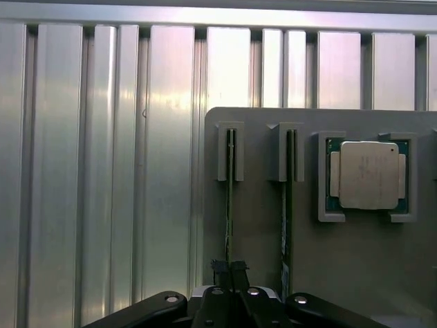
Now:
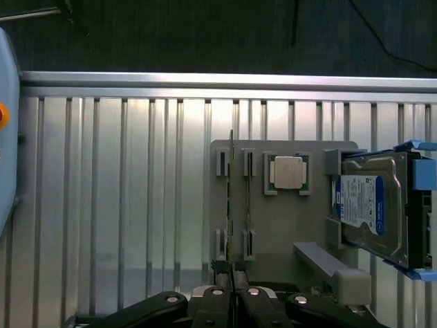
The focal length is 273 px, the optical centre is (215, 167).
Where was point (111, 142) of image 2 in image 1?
[4, 110]
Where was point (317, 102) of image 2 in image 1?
[418, 35]
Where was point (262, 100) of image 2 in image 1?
[308, 31]
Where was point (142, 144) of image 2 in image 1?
[68, 116]
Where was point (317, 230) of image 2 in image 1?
[420, 294]
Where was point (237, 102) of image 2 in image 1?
[259, 36]
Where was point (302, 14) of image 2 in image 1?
out of view
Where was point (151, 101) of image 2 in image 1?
[88, 30]
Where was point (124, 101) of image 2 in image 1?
[33, 29]
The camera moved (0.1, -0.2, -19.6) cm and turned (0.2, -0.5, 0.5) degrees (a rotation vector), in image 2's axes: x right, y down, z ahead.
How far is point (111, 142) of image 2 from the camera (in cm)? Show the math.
Same point in image 1: (4, 110)
Lens distortion: small
Corrected for the turn = (4, 110) rotated by (-0.2, 0.5, -0.5) degrees = (7, 113)
Disparity in x = 7 − 111 = -104 px
Pixels from centre = 7 − 215 = -208 px
Depth = (focal length × move right − pixels from centre × move ahead) ÷ disparity = (273 × 0.1 − (-208) × (-19.6)) ÷ (-104) = (27.3 − 4076.8) ÷ (-104) = -4049.5 ÷ (-104) = 38.9 cm
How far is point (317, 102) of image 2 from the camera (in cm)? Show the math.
Same point in image 1: (418, 35)
Lens distortion: small
Corrected for the turn = (418, 35) rotated by (-0.2, 0.5, -0.5) degrees = (420, 34)
Disparity in x = 420 − 317 = 103 px
Pixels from centre = 420 − 215 = 205 px
Depth = (focal length × move right − pixels from centre × move ahead) ÷ disparity = (273 × 0.1 − 205 × (-19.6)) ÷ 103 = (27.3 − (-4018)) ÷ 103 = 4045.3 ÷ 103 = 39.3 cm
